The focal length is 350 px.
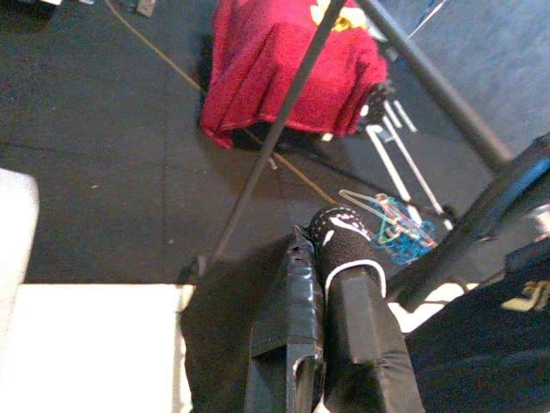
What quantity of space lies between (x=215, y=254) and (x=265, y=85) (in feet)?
2.186

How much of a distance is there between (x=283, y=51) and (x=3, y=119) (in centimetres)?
85.5

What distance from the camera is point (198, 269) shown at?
2.877 ft

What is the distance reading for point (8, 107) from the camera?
1016 millimetres

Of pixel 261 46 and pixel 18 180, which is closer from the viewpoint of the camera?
pixel 18 180

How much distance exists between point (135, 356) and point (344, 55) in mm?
1131

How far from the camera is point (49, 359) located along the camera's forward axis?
71.5 centimetres

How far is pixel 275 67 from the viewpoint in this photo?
113.7cm

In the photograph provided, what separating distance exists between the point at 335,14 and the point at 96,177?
2.773 ft

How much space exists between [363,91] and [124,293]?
993 millimetres

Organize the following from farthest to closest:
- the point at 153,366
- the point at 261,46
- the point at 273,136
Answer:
the point at 261,46 → the point at 153,366 → the point at 273,136

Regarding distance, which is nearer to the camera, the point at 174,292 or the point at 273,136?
the point at 273,136

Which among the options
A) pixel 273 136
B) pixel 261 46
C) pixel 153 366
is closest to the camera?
pixel 273 136

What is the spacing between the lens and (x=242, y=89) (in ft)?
3.902

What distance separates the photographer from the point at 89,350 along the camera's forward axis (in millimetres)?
754

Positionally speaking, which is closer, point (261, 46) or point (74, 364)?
point (74, 364)

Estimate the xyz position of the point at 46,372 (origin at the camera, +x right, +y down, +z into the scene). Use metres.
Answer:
(-0.470, 0.340, 0.700)

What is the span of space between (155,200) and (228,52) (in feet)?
2.122

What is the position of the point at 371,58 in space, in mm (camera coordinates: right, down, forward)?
(339, -529, 1257)

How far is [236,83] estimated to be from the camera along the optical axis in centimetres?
119.9

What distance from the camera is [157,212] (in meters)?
1.010

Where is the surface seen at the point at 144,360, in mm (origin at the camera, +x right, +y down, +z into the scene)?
(-304, 353, 785)

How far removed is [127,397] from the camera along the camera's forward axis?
0.730m
